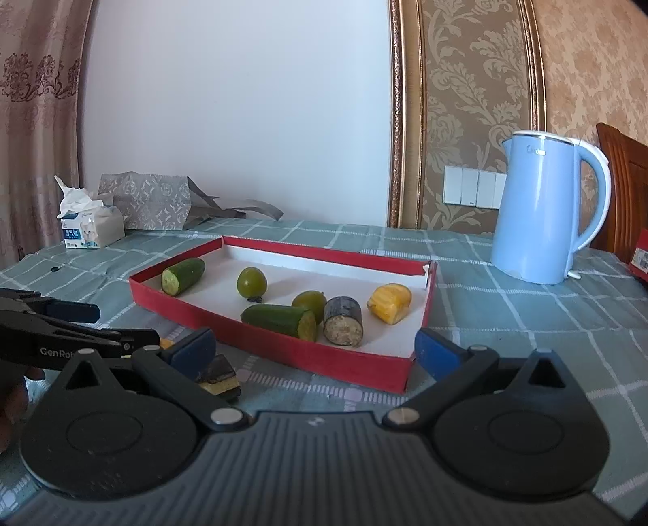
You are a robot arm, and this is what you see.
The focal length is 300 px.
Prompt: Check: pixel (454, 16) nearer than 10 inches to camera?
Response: no

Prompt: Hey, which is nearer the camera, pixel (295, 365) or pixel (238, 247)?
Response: Pixel (295, 365) is the nearer one.

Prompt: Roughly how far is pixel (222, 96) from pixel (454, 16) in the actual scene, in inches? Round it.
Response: They're about 27 inches apart.

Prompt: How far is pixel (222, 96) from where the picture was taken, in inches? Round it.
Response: About 31 inches.

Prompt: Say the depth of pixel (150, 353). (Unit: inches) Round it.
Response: That's 3 inches.

